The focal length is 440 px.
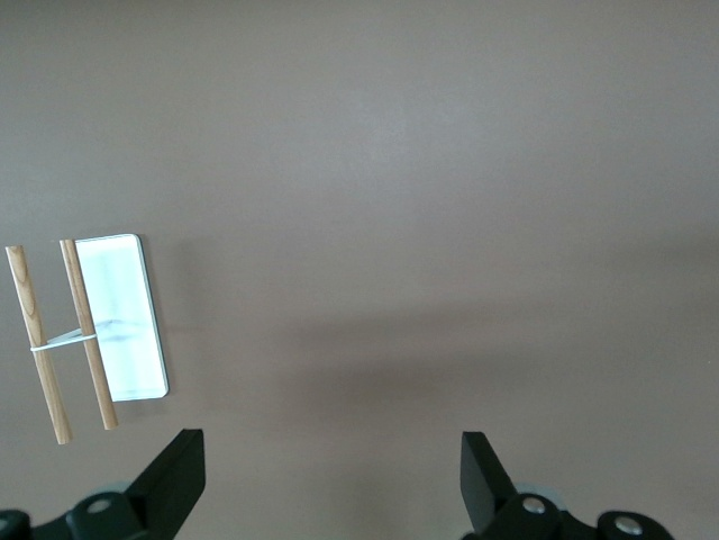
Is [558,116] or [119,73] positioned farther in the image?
[119,73]

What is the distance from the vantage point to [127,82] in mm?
565

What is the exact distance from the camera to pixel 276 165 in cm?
56.8

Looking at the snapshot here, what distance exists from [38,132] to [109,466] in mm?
502

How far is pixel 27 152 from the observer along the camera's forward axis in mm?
594

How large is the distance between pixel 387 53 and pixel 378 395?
44.9cm

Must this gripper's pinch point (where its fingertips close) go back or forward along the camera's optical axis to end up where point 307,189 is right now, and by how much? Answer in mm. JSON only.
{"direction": "forward", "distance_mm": 405}

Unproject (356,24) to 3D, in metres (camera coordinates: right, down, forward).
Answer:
(-0.008, -0.306, 0.528)

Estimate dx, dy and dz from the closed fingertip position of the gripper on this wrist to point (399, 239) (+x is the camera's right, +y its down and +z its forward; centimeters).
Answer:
(5.8, -10.9, 40.7)

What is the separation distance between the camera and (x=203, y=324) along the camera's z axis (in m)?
0.62

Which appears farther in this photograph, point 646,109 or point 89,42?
point 89,42

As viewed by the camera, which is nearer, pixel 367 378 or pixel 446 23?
pixel 446 23

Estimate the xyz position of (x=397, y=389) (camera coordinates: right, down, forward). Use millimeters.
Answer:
(48, 161, 609)

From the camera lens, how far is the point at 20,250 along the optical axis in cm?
49.0

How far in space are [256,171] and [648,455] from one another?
65.8 cm

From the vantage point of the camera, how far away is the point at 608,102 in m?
0.52

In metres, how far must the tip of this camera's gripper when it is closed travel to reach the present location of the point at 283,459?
0.54

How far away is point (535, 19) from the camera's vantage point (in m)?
0.51

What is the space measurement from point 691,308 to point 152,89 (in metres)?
0.75

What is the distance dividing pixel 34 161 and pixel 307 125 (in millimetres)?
386

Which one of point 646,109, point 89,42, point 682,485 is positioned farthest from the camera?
point 682,485

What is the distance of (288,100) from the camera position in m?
0.55

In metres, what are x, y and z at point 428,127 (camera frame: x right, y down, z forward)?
(0.082, -0.184, 0.543)

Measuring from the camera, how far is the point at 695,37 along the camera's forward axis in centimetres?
50.0

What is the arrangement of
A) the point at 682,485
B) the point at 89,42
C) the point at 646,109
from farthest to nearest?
1. the point at 682,485
2. the point at 89,42
3. the point at 646,109

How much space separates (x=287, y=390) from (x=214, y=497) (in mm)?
219

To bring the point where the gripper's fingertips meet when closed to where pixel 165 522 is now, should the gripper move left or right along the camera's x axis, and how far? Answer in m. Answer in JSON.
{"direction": "left", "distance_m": 0.045}
